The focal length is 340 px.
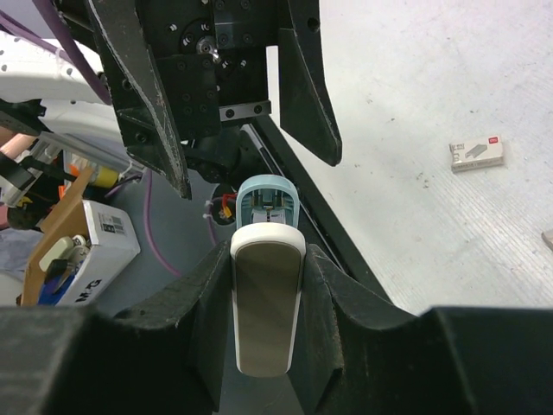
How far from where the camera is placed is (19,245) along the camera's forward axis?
7.005ft

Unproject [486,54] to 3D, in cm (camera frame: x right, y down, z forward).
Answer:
(26.9, -19.3, 42.7)

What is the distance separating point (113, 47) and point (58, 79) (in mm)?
248

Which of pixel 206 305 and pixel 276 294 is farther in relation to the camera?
pixel 276 294

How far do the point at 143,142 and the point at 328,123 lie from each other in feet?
0.350

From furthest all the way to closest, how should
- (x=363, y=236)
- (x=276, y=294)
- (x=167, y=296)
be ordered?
(x=363, y=236)
(x=276, y=294)
(x=167, y=296)

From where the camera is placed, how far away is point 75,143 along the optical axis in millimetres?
690

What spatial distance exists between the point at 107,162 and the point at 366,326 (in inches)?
31.86

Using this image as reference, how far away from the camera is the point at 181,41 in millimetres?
199

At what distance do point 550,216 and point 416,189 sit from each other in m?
0.136

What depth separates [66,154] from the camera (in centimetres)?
111.9

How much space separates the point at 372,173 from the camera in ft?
1.527

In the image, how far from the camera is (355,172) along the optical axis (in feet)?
1.579

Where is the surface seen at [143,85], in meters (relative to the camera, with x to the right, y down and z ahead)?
(-0.059, -0.055, 0.153)

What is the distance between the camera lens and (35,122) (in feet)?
1.458

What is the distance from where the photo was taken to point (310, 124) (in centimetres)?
18.5

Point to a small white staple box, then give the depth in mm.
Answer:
(477, 153), 379 mm

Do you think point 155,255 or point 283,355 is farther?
point 155,255
